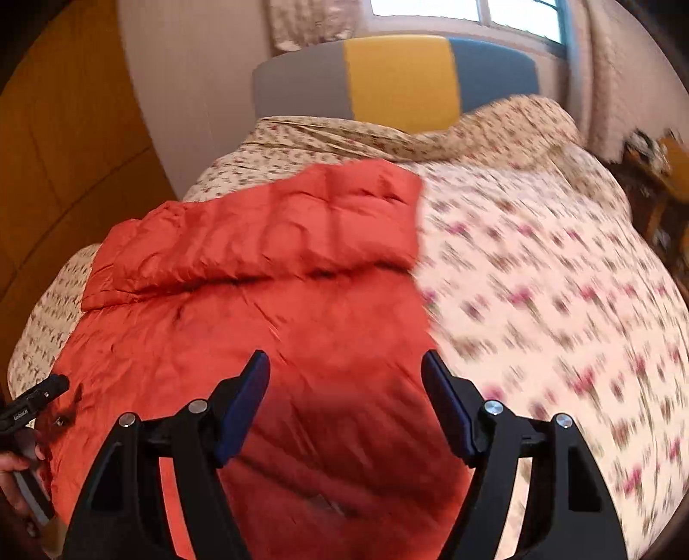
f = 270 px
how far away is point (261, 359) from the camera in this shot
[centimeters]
10.5

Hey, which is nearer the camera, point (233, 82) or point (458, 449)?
point (458, 449)

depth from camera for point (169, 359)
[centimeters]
18.3

